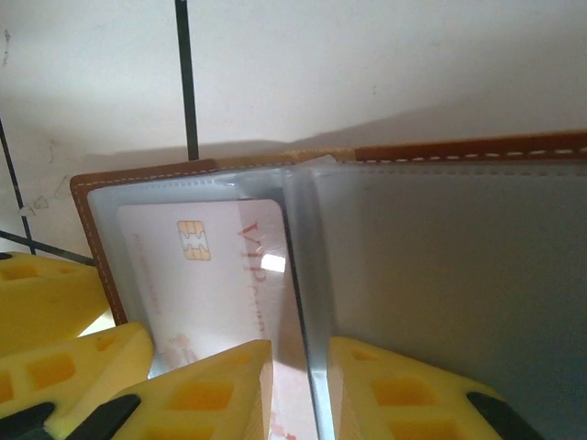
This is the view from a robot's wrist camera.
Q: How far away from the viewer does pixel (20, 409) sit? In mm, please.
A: approximately 81 mm
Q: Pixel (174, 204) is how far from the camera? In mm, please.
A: approximately 96 mm
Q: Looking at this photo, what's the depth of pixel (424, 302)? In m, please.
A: approximately 0.074 m
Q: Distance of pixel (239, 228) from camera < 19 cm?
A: yes
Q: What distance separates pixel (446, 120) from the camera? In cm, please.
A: approximately 7.2 cm
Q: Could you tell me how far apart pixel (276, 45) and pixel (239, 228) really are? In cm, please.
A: approximately 4.3 cm
